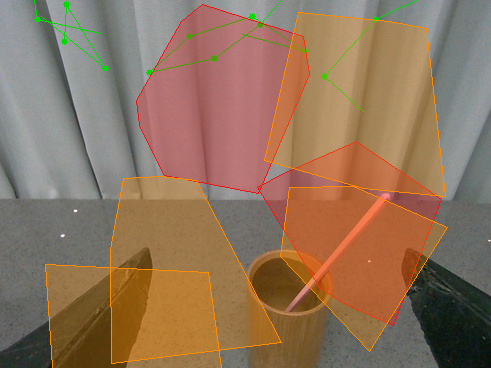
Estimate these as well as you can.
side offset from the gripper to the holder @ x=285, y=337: 27mm right
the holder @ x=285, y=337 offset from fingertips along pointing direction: 90mm
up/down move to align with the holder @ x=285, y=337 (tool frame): 178mm down
